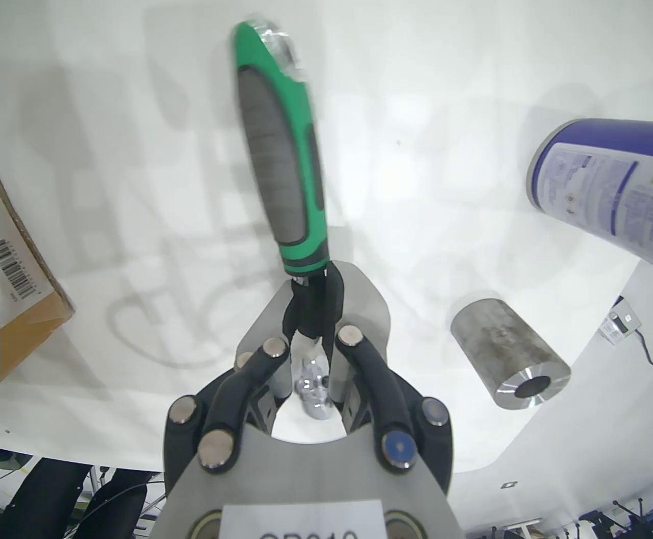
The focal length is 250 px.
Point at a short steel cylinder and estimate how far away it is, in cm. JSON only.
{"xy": [505, 347], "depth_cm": 11.9}
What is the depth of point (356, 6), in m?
0.09
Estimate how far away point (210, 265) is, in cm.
14.7
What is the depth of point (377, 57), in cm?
9.4
